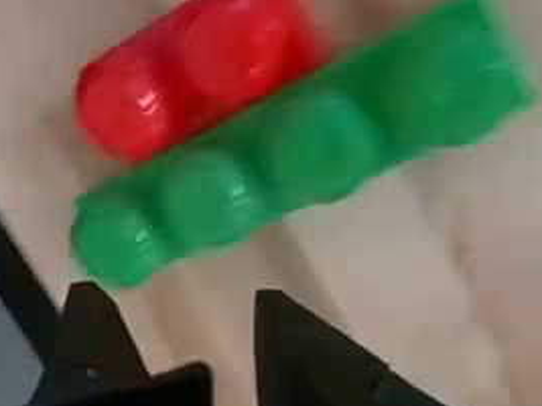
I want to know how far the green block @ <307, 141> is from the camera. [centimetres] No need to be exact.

15

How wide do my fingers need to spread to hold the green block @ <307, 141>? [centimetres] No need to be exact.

3

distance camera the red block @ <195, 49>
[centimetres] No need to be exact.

15

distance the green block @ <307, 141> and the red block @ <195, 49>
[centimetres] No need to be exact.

3

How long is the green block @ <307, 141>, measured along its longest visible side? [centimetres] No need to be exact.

12

